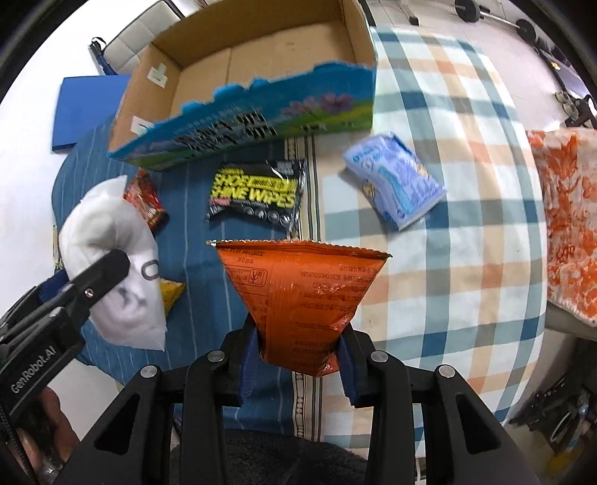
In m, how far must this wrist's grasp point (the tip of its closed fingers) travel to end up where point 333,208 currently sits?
0.144

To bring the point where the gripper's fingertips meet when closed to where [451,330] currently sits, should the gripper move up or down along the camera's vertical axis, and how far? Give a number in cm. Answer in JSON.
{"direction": "down", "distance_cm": 5.0}

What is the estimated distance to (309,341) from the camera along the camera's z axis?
3.64 inches

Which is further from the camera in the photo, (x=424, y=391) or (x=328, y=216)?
(x=328, y=216)

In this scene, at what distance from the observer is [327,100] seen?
6.81 inches

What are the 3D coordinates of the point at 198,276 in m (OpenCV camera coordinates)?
(-0.130, 0.031, 0.283)

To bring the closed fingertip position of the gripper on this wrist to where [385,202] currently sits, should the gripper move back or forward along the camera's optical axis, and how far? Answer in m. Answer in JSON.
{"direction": "forward", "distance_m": 0.078}

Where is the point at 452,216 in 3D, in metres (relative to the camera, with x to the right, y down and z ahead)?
(0.168, -0.040, 0.205)

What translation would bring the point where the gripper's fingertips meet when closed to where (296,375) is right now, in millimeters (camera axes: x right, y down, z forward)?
(-2, 112, 121)

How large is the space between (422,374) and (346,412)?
0.749ft

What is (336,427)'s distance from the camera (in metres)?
0.235

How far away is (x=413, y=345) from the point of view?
217mm

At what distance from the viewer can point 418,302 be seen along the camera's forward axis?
0.217 m

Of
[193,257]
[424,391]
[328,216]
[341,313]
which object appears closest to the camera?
[424,391]

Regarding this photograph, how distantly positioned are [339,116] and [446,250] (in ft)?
0.590

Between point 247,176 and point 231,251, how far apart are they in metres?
0.188

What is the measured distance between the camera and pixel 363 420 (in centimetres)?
22.8

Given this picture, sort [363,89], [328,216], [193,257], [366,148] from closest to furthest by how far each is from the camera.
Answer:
1. [363,89]
2. [366,148]
3. [328,216]
4. [193,257]

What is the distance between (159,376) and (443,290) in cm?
25.3

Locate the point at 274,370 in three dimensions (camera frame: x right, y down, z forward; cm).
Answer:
(-2.8, 14.4, 25.7)

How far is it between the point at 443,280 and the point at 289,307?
7.84 inches

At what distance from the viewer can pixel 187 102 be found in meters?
0.292

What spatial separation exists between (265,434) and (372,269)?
313 mm

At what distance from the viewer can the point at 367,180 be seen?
8.53 inches

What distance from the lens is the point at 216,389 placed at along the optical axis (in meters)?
0.062

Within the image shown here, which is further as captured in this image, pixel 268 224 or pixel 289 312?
pixel 268 224
